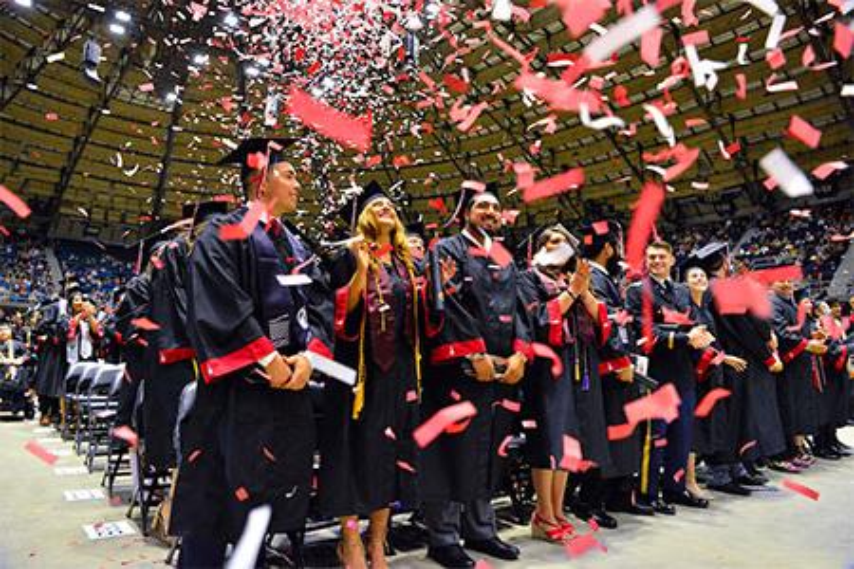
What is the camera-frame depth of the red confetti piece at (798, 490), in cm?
442.2
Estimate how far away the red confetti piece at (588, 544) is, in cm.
314.3
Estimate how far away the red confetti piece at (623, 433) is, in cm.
368.9
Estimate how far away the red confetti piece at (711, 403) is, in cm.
437.9
